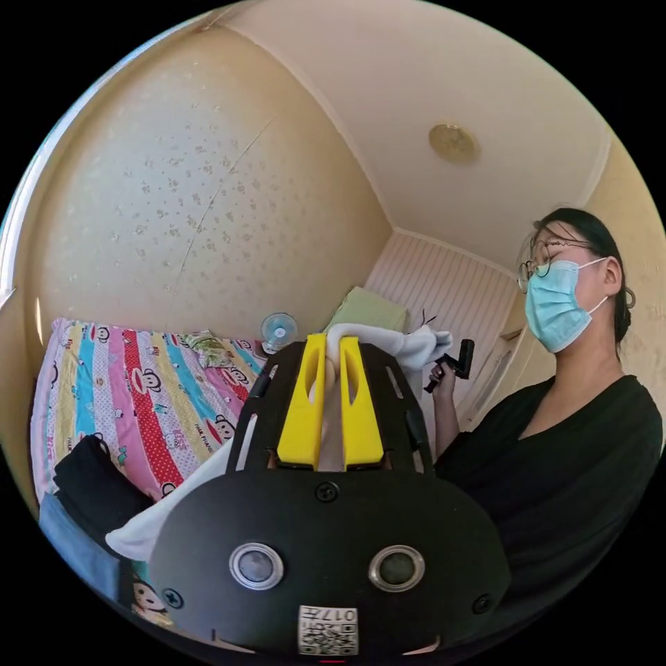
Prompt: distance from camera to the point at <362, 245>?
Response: 7.7 ft

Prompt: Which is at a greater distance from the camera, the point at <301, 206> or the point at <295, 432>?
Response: the point at <301, 206>

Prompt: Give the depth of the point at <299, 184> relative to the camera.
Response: 4.2 ft

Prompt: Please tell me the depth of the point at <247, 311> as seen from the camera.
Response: 5.4 ft

